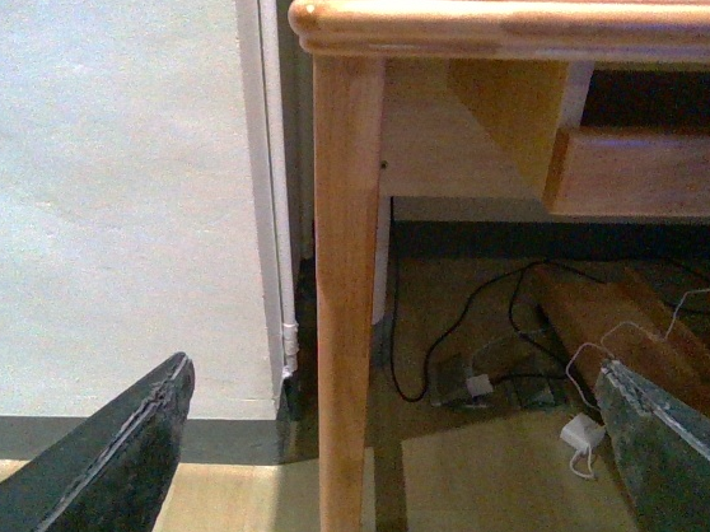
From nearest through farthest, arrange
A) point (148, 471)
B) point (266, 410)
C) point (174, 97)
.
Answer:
point (148, 471), point (174, 97), point (266, 410)

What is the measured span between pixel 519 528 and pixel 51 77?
915 millimetres

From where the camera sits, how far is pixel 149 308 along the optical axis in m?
0.70

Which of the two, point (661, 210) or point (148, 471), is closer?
point (148, 471)

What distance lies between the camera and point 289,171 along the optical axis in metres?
0.71

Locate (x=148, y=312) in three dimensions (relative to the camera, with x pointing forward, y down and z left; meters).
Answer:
(0.703, 0.065, 0.289)

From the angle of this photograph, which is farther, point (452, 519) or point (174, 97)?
point (452, 519)

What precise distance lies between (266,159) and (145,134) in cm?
14.9

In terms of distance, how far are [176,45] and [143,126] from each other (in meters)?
0.10

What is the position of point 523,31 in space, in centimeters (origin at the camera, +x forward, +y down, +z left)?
(24.6, -11.3, -8.1)

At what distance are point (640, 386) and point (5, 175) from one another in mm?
697

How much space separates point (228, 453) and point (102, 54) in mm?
635

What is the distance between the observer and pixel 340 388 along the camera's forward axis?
1.273 ft

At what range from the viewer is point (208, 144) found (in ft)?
1.92

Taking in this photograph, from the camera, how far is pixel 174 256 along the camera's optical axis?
66.0 cm

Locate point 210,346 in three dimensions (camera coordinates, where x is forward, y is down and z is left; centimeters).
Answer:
(74.3, 11.9, 21.2)

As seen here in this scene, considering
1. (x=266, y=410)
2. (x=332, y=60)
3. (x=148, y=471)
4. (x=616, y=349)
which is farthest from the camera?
(x=616, y=349)

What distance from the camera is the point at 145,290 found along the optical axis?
0.68 metres

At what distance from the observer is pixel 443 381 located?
1.09 meters

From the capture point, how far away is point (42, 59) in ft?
1.74

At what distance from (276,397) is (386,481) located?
26.5 centimetres

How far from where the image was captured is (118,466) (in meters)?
0.07
